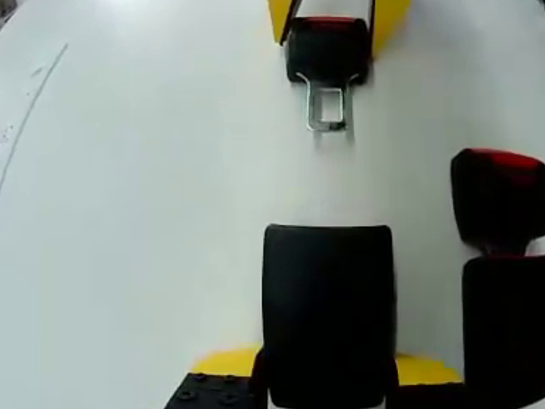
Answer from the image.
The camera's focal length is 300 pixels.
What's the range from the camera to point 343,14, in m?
0.191 meters

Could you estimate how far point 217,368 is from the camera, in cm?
8.9 centimeters

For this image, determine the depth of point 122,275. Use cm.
14.7 centimeters

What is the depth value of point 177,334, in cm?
13.3 centimeters

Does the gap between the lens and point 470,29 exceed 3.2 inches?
Yes

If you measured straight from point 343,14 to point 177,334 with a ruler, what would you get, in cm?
23.7 centimeters

